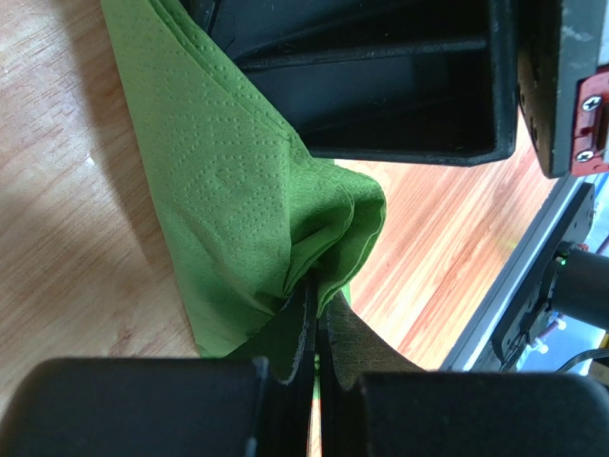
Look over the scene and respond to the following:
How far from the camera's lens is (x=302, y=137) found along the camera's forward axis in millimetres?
97

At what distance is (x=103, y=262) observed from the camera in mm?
111

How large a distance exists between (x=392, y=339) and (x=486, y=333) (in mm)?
137

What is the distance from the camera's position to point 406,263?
0.21 m

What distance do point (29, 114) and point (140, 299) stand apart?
0.06 metres

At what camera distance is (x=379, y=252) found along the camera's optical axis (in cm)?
19.6

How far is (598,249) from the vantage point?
44.6 cm

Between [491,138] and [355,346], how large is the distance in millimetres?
48

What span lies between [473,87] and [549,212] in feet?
1.10

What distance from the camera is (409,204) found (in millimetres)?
202

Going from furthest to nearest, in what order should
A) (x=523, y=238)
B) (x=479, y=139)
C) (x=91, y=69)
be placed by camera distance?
1. (x=523, y=238)
2. (x=91, y=69)
3. (x=479, y=139)

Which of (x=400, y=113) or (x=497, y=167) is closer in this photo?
(x=400, y=113)

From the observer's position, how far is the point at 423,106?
8.5cm

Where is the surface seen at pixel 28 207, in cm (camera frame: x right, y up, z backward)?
(-6.3, 0.5, -9.6)

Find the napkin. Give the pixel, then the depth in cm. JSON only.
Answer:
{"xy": [232, 190], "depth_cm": 10.2}

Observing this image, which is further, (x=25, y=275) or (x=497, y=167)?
(x=497, y=167)

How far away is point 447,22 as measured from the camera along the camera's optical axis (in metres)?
0.06

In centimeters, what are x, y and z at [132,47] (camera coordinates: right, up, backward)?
(-3.6, 3.9, -8.9)
